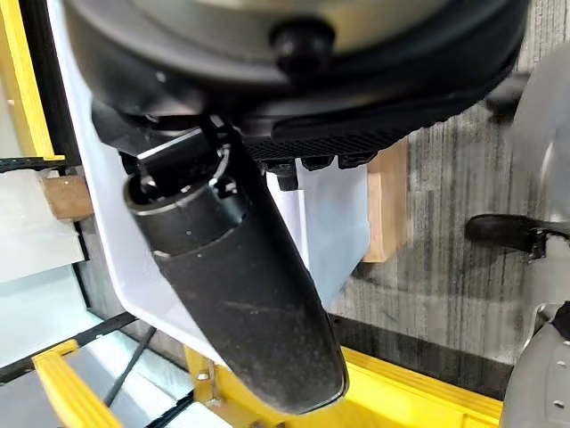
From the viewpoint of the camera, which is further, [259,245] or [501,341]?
[501,341]

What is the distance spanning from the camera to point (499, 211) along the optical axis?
493 millimetres

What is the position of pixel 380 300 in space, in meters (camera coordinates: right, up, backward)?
(0.242, -0.198, -0.670)

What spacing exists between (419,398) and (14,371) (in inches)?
35.41

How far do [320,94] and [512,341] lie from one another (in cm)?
70.1

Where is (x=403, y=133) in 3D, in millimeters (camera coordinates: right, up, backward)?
(32, 24, -72)

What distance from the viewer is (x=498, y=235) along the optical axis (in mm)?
479

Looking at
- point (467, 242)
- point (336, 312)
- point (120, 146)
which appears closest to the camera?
point (120, 146)

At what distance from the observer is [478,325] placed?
55.7 centimetres

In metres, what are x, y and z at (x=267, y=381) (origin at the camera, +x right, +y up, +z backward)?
(-0.005, -0.045, -0.076)

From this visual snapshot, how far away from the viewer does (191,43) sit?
4.4 cm

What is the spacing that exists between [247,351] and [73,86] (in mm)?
506

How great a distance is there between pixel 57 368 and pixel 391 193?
854 mm

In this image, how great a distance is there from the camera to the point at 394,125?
65 millimetres

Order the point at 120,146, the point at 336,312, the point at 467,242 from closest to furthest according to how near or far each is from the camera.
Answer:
the point at 120,146 → the point at 467,242 → the point at 336,312

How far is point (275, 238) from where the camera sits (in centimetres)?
6.7

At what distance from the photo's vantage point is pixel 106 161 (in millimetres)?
432

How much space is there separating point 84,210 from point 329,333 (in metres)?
1.86

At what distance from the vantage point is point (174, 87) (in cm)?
5.0

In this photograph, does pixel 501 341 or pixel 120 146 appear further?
pixel 501 341

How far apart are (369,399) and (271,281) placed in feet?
1.89

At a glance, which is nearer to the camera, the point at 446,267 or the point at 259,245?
the point at 259,245

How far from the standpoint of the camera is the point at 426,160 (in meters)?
0.54
